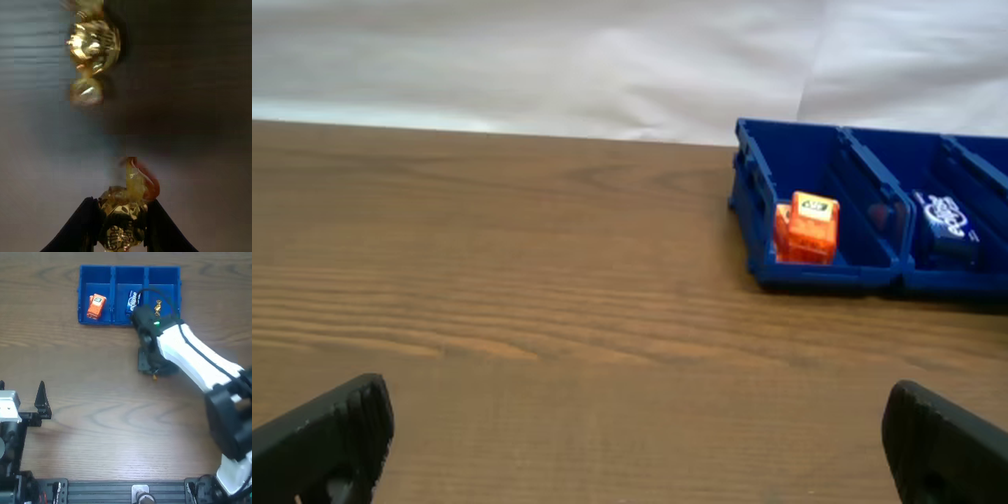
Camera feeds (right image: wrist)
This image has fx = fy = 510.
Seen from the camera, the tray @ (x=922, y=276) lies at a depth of 377 mm.
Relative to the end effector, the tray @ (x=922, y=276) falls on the right.
